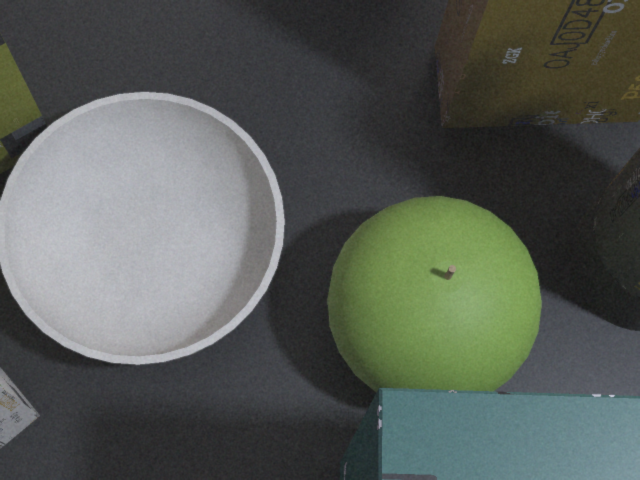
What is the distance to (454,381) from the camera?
0.393m

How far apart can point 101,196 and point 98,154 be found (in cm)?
1.8

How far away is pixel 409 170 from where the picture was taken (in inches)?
18.82

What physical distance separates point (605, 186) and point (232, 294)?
0.168m

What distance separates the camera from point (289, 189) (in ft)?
1.553

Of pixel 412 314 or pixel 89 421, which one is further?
pixel 89 421

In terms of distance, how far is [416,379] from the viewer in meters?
0.393

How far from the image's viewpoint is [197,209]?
0.465 metres

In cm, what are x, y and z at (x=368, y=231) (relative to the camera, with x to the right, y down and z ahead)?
(1.8, -0.3, 40.8)

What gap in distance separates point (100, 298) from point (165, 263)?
3.0 centimetres

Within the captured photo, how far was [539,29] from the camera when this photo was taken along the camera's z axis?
0.400 m

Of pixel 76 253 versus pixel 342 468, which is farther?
pixel 76 253

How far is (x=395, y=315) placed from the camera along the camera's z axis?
38.8cm

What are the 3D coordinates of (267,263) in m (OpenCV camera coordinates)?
(-0.021, 0.009, 0.436)

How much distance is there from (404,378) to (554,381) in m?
0.088

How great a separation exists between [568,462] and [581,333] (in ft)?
0.643

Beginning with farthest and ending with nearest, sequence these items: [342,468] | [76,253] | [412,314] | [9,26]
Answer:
[9,26] → [76,253] → [342,468] → [412,314]

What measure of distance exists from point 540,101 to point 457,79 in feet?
0.139

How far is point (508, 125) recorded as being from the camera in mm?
485

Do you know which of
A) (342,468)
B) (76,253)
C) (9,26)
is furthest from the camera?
(9,26)

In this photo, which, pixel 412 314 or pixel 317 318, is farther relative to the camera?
pixel 317 318

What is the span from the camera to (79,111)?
17.45 inches

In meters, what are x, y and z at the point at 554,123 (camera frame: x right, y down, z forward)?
(0.102, -0.051, 0.485)
